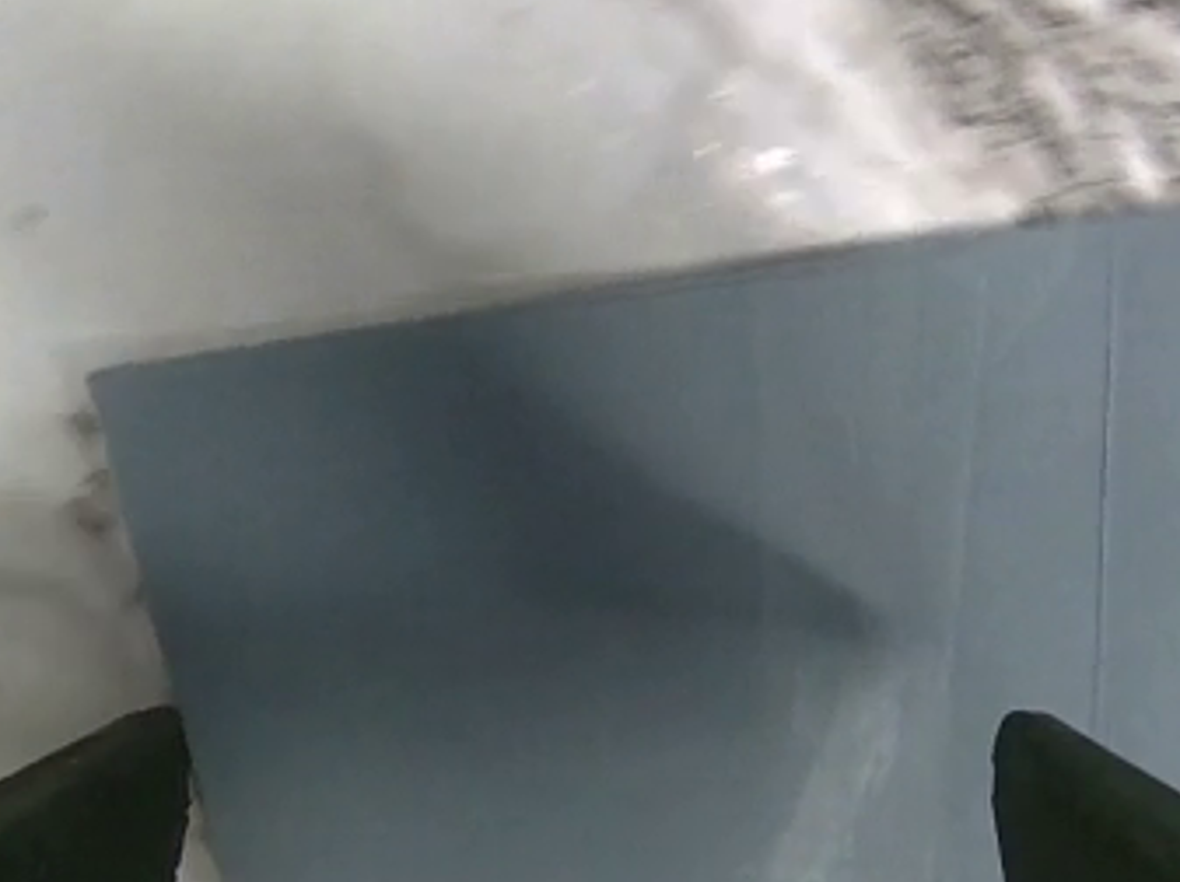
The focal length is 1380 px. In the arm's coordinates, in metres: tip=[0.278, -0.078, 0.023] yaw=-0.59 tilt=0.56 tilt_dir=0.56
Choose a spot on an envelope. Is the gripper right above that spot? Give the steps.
Envelope: at (814, 869)
Going straight down, the gripper lands at: (563, 692)
Error right in the image ~ 0.032 m
Error up in the image ~ -0.029 m
Image right, in the arm's axes = (cos(yaw), sin(yaw)) = (cos(-0.59), sin(-0.59)) = (0.831, -0.556)
Image up, in the arm's axes = (-sin(yaw), cos(yaw)) = (0.556, 0.831)
Move = error right * image right + error up * image up = 0.032 * (0.831, -0.556) + (-0.029) * (0.556, 0.831) = (0.010, -0.042) m
New position = tip + move = (0.278, -0.078) + (0.010, -0.042) = (0.288, -0.120) m
Distance to move = sqrt(0.010**2 + (-0.042)**2) = 0.043 m
Lined up (within 0.02 m)? 0.043 >= 0.02, so no
